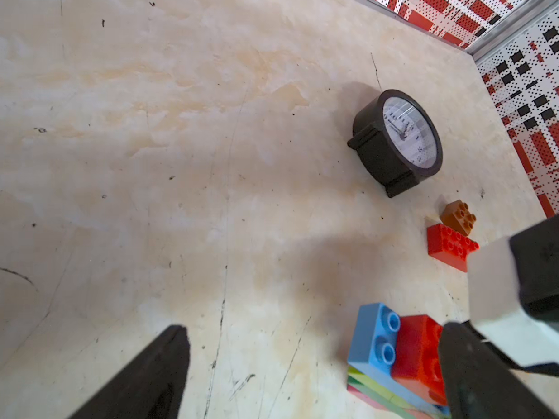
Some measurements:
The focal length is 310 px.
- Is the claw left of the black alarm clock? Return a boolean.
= True
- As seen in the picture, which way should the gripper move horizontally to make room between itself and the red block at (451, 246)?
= left
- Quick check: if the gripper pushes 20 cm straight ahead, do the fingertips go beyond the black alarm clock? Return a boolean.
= False
